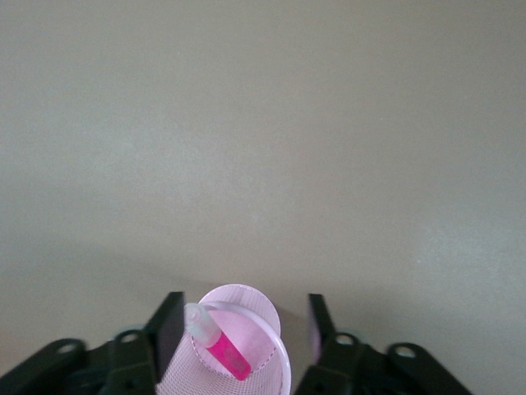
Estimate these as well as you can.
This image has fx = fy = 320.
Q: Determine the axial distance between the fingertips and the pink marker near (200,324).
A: Estimated 0.6 in.
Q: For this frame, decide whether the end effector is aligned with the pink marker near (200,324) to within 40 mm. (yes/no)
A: yes
